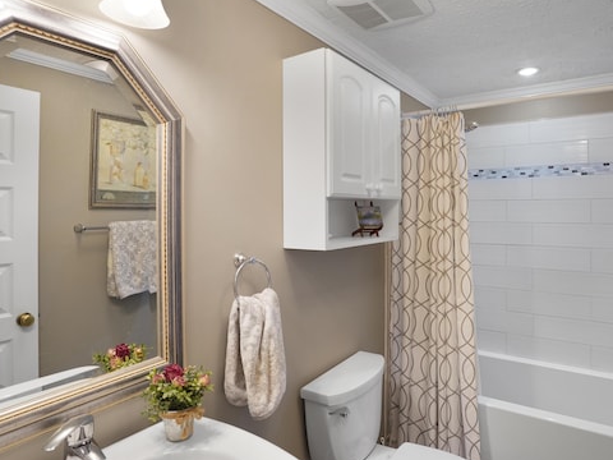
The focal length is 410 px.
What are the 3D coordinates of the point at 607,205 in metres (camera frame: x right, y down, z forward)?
(1.95, -0.16, 2.52)

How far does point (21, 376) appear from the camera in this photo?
101 cm

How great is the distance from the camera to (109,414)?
3.79 feet

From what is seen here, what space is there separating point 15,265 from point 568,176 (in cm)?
297

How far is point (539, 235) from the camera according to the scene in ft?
9.05

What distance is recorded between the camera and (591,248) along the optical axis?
2574 millimetres

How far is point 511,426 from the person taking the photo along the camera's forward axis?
6.66ft

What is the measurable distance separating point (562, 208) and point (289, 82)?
6.90 feet

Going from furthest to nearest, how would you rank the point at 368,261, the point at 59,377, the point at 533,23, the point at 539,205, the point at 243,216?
the point at 539,205
the point at 368,261
the point at 533,23
the point at 243,216
the point at 59,377

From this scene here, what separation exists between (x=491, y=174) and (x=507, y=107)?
18.9 inches

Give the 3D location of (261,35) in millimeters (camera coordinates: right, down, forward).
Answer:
(-173, -761, 1639)

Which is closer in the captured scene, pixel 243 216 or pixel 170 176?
pixel 170 176

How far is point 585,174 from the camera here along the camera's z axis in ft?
8.49

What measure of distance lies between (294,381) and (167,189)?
98 cm

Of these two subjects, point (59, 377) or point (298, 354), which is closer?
point (59, 377)

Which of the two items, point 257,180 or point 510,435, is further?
point 510,435

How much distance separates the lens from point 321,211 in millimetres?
1628

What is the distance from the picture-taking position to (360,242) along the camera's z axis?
1.86 m

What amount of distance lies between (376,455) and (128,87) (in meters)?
1.79

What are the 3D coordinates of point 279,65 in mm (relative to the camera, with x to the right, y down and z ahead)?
(-108, -672, 1709)

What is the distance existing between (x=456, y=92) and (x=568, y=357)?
79.2 inches

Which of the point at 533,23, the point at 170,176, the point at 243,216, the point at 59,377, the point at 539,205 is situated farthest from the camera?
the point at 539,205

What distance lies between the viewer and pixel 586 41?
6.65 feet
